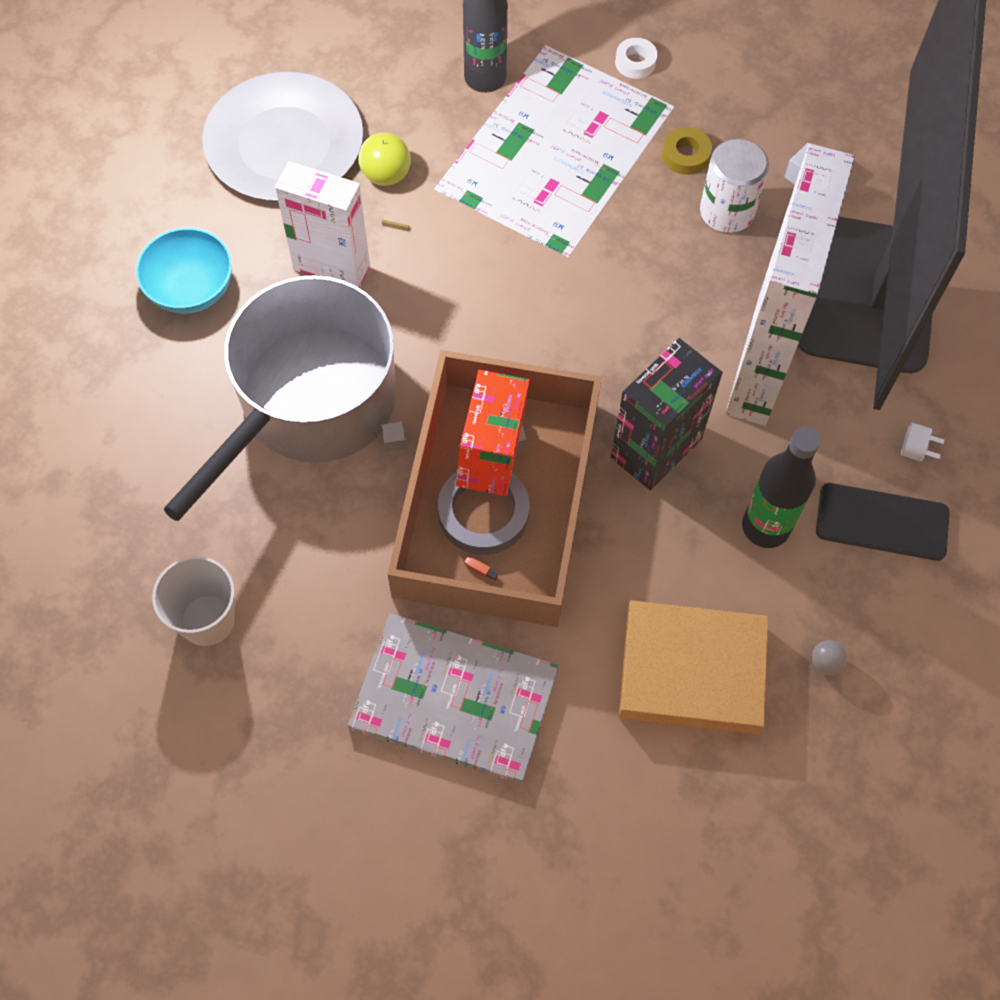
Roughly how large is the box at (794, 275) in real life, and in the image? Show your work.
Real size ≈ 35.1 cm
Edges: (748, 420), (835, 150)
Apparent size = sqrt((835 - 748)^2 + (420 - 150)^2) = 284 px
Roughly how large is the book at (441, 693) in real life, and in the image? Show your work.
Real size ≈ 20.5 cm
Edges: (368, 670), (540, 724)
Apparent size = sqrt((540 - 368)^2 + (724 - 670)^2) = 180 px
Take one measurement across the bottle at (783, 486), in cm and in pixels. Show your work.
Real size ≈ 5.9 cm
Edges: (761, 475), (808, 498)
Apparent size = sqrt((808 - 761)^2 + (498 - 475)^2) = 52 px
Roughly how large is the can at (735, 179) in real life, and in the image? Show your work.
Real size ≈ 12.1 cm
Edges: (722, 231), (745, 140)
Apparent size = sqrt((745 - 722)^2 + (231 - 140)^2) = 94 px
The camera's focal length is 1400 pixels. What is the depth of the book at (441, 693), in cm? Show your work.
Distance = focal length * real size / apparent size = 1400 * 20.5 / 180 = 159.4 cm
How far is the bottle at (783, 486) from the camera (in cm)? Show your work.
Distance = focal length * real size / apparent size = 1400 * 5.9 / 52 = 158.8 cm
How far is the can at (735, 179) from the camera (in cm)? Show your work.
Distance = focal length * real size / apparent size = 1400 * 12.1 / 94 = 180.2 cm
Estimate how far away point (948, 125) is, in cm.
147.5
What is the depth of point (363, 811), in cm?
154.7
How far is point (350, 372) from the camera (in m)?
1.773
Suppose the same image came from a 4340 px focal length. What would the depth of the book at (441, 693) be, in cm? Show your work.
Distance = focal length * real size / apparent size = 4340 * 20.5 / 180 = 494.3 cm
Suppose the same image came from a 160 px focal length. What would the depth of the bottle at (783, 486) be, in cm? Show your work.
Distance = focal length * real size / apparent size = 160 * 5.9 / 52 = 18.2 cm
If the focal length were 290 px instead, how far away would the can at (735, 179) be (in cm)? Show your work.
Distance = focal length * real size / apparent size = 290 * 12.1 / 94 = 37.3 cm
